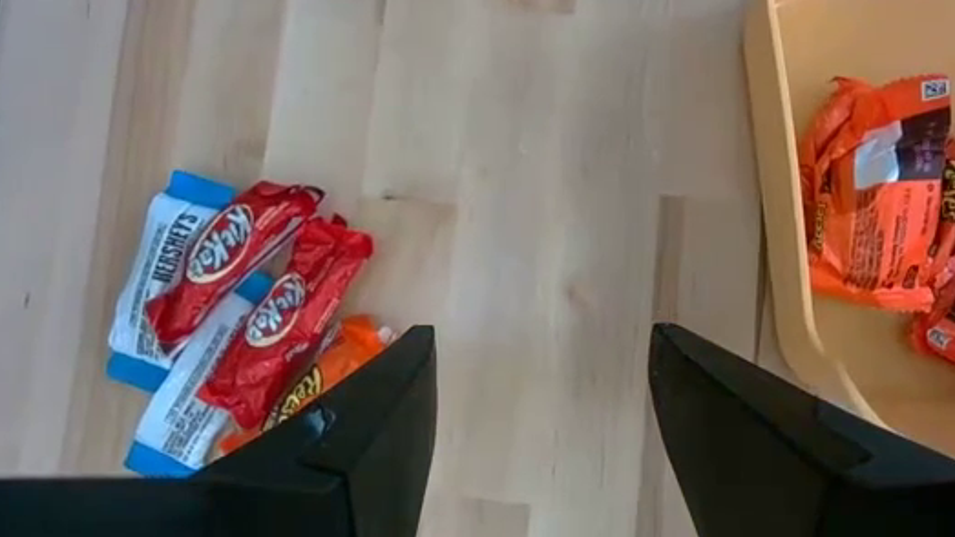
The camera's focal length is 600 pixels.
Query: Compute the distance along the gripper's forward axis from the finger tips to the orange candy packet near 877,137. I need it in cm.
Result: 12.0 centimetres.
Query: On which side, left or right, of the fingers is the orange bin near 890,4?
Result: Right.
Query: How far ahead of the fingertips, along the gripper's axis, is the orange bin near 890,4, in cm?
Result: 18.7 centimetres.
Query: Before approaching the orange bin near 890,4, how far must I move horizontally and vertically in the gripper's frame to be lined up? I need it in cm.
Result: Right by 16.0 centimetres, up by 6.8 centimetres.
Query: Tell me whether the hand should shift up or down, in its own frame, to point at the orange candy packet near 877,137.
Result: Up.
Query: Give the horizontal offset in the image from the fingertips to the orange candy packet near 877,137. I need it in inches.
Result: Right by 4.9 inches.
